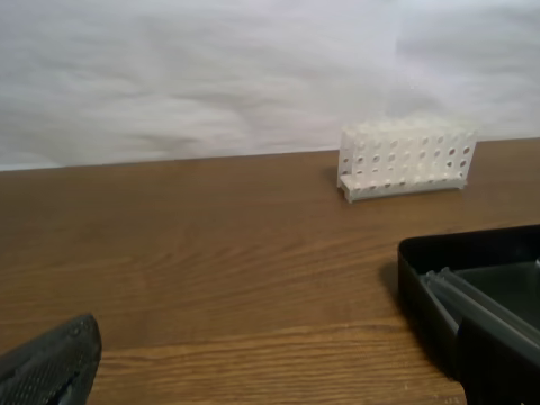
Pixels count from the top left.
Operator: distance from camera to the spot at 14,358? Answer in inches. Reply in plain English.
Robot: Around 2.8 inches.
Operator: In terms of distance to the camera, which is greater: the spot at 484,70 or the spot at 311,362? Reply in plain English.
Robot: The more distant is the spot at 484,70.
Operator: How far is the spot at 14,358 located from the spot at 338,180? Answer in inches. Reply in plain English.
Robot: About 20.0 inches, straight-line.
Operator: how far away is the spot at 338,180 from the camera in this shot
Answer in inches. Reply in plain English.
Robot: Approximately 21.8 inches.
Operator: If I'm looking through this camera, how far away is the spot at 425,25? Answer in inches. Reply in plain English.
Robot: It's 22.4 inches away.
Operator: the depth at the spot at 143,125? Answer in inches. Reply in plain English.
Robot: Roughly 23.7 inches.
